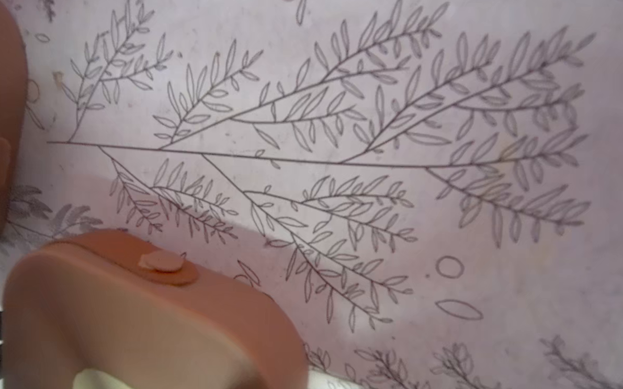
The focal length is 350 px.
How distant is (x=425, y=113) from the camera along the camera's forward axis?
97 millimetres

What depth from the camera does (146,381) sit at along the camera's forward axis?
9.6 centimetres

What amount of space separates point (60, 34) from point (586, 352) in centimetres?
18.3

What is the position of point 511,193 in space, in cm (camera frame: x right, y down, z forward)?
(4.9, 0.0, 9.4)

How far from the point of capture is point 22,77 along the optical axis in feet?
0.410

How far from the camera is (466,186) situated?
9.6cm

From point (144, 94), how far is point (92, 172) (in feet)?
0.119

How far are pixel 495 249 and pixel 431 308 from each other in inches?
0.86

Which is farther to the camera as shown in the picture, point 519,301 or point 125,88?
point 125,88

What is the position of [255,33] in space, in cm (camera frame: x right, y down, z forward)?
(-1.7, -4.3, 10.5)

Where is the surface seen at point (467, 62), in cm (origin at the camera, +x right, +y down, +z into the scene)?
(3.7, -2.9, 9.4)

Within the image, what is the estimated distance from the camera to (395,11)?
0.316 ft

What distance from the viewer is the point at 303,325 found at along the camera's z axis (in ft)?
0.364

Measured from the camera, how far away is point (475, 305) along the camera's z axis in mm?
98

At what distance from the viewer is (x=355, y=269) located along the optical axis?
105 mm

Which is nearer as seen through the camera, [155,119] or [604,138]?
[604,138]

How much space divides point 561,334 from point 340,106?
0.257 ft

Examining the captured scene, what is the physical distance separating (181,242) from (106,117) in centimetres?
4.9

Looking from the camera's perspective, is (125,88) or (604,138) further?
(125,88)

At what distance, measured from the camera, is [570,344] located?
0.094 m

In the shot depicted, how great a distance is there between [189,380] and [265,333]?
0.025 metres
